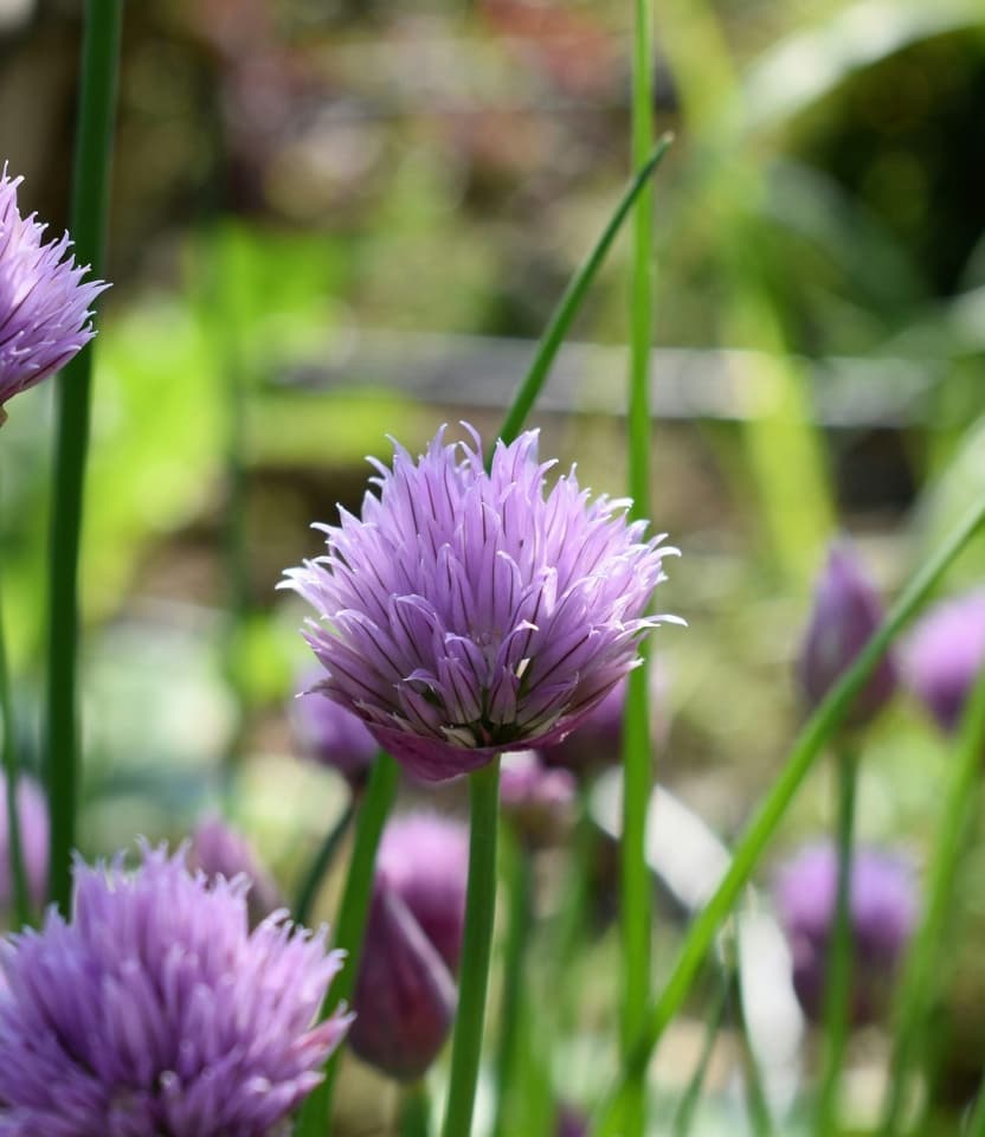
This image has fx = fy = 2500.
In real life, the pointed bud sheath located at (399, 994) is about 1.8 centimeters long.
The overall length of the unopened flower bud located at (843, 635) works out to 2.1 centimeters.
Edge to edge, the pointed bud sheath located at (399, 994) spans 1.0 centimeters.
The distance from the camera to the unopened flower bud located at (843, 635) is 28.6 centimeters.
